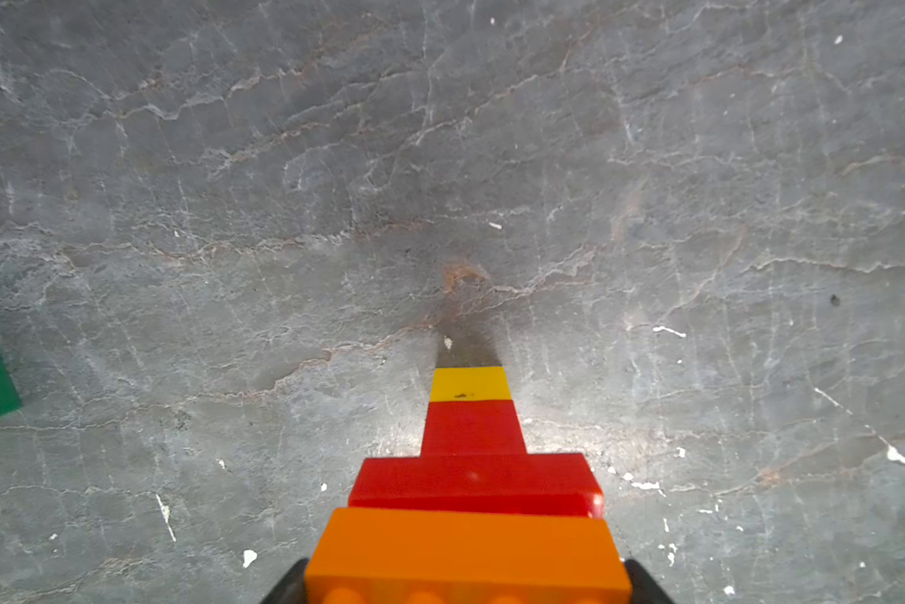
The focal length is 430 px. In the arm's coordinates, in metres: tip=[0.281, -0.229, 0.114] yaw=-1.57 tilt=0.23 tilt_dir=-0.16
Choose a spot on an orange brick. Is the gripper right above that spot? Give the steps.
Orange brick: pixel (498, 596)
Spot straight below the gripper: (467, 574)
Offset right in the image ~ 0.005 m
Offset up in the image ~ 0.007 m (measured in the arm's xy plane; from this camera angle, the point appears below the landing spot)
Image right, in the arm's axes = (cos(yaw), sin(yaw)) = (cos(-1.57), sin(-1.57)) = (0.001, -1.000)
Image up, in the arm's axes = (-sin(yaw), cos(yaw)) = (1.000, 0.001)
Move = offset right * image right + offset up * image up = 0.005 * (0.001, -1.000) + 0.007 * (1.000, 0.001) = (0.007, -0.005) m
New position = tip + move = (0.281, -0.229) + (0.007, -0.005) = (0.288, -0.234) m
Length of the move = sqrt(0.007**2 + (-0.005)**2) = 0.009 m
Lined up (within 0.02 m)? 0.009 < 0.02, so yes
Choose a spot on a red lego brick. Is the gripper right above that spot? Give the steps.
Red lego brick: pixel (528, 483)
Spot straight below the gripper: (467, 574)
Offset right in the image ~ 0.017 m
Offset up in the image ~ 0.010 m
Image right, in the arm's axes = (cos(yaw), sin(yaw)) = (cos(-1.57), sin(-1.57)) = (0.001, -1.000)
Image up, in the arm's axes = (-sin(yaw), cos(yaw)) = (1.000, 0.001)
Move = offset right * image right + offset up * image up = 0.017 * (0.001, -1.000) + 0.010 * (1.000, 0.001) = (0.010, -0.017) m
New position = tip + move = (0.281, -0.229) + (0.010, -0.017) = (0.291, -0.246) m
Length of the move = sqrt(0.010**2 + (-0.017)**2) = 0.01972 m
Lined up (within 0.02 m)? 0.01972 < 0.02, so yes
